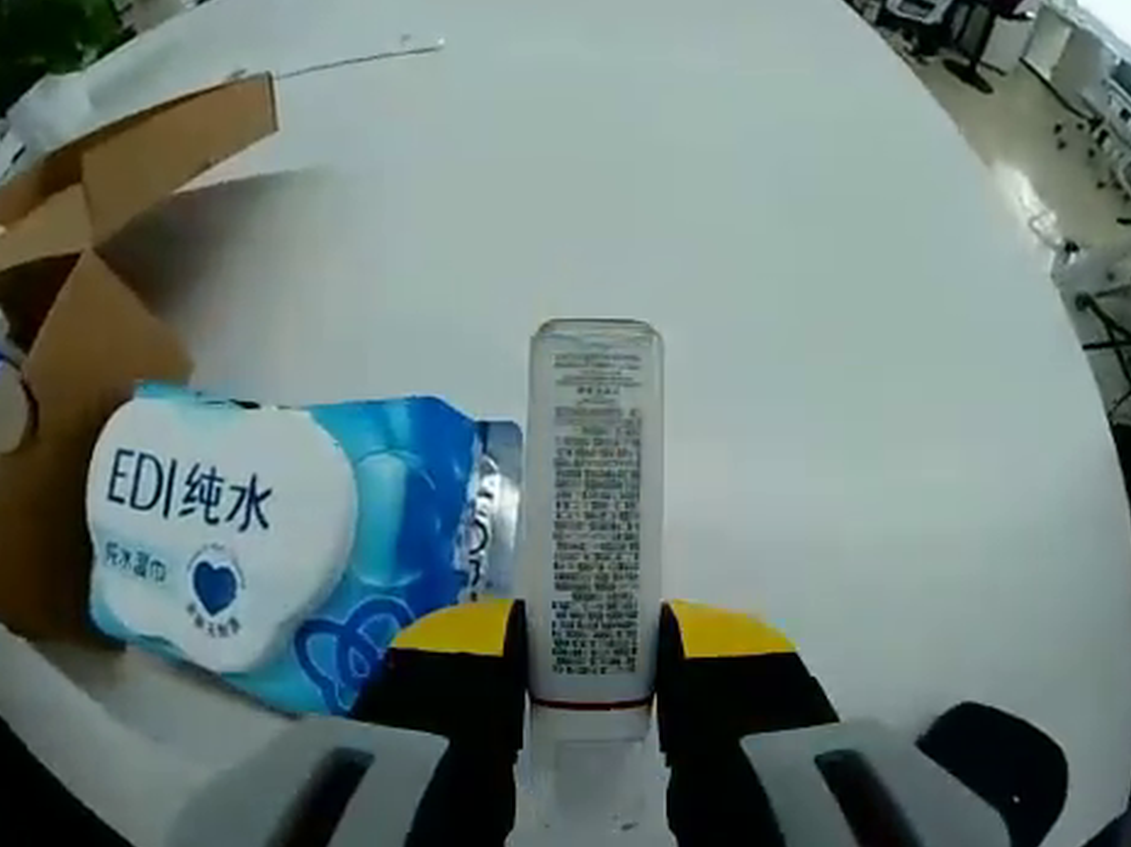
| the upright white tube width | 0.03 meters |
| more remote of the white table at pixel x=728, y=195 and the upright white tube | the white table |
